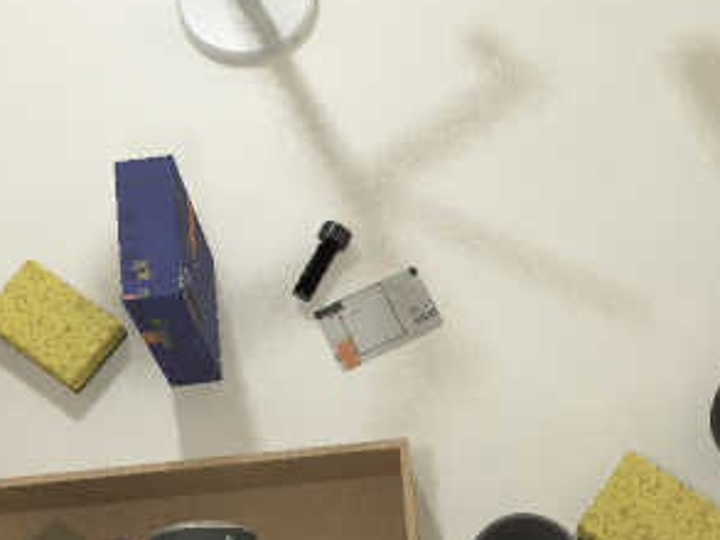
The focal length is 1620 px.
From where the picture was taken, the bolt located at (323, 258) is about 123 centimetres away.
By my estimate, the sponge located at (55, 325) is 121 centimetres from the camera.
The camera sees the point at (286, 484) at a depth of 118 centimetres.
Between the bolt located at (323, 258) and the sponge located at (55, 325), the distance is 21 centimetres.
